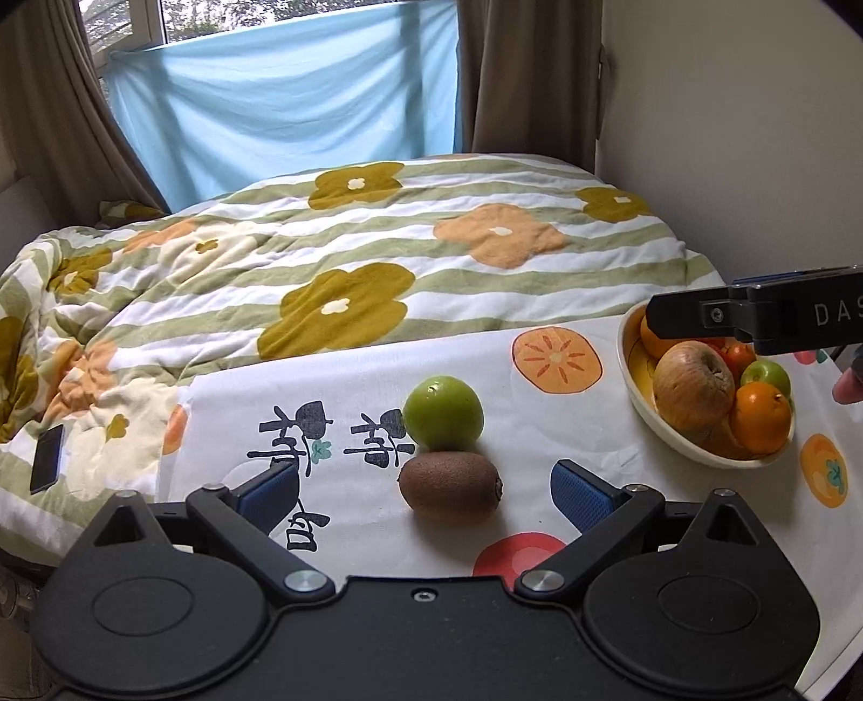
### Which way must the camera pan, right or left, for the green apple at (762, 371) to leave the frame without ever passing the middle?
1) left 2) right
1) left

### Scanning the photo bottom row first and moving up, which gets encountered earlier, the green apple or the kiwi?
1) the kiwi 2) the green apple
1) the kiwi

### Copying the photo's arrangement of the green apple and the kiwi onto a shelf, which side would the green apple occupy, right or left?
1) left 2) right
2) right

